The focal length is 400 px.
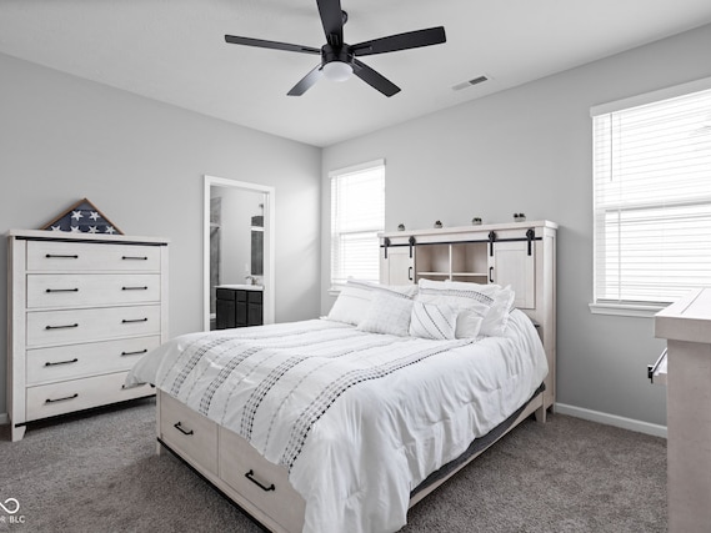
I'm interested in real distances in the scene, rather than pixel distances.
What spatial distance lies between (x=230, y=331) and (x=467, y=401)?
5.17 ft

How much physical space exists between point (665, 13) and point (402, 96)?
1.94 m

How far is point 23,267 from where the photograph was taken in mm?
2771

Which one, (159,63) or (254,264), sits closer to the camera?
(159,63)

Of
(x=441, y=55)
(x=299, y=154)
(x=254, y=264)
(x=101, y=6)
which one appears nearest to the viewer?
(x=101, y=6)

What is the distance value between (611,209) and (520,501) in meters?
2.18

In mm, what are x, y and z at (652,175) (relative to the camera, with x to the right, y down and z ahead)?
(2125, -650, 2765)

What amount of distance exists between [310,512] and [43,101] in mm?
3687

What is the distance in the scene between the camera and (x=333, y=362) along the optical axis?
180 cm

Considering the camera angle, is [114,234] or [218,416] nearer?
[218,416]

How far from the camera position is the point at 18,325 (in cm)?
275

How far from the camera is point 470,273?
350 centimetres

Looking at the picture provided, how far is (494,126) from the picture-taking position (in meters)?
3.56

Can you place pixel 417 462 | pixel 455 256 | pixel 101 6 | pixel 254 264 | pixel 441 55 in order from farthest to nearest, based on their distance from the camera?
1. pixel 254 264
2. pixel 455 256
3. pixel 441 55
4. pixel 101 6
5. pixel 417 462

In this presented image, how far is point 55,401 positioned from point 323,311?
2918 mm

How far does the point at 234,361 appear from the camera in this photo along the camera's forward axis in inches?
78.2

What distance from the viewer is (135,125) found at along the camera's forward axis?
12.1 ft

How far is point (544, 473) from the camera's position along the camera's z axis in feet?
7.26

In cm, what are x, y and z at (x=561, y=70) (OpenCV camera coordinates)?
(166, -158, 314)

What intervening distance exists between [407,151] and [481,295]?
82.7 inches

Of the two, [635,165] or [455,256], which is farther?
[455,256]

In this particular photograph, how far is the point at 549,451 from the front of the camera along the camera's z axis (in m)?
2.48

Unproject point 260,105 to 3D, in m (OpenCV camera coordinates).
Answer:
(-0.92, -1.56, 3.87)
